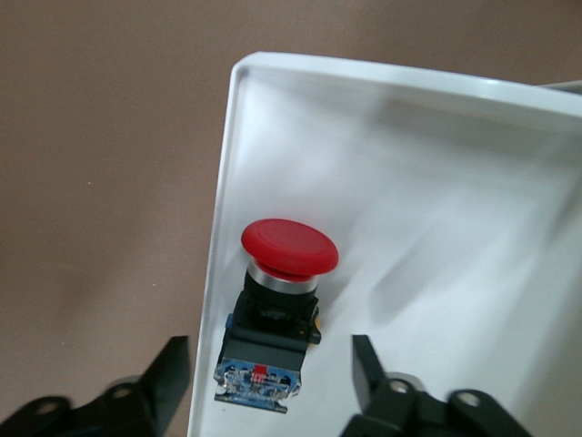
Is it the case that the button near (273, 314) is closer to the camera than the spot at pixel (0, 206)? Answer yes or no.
Yes
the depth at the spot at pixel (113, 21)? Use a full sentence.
The scene depth at the spot at pixel (113, 21) is 264mm.
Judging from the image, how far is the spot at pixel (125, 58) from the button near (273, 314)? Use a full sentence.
distance from the spot at pixel (125, 58) to the button near (273, 314) is roughly 244mm
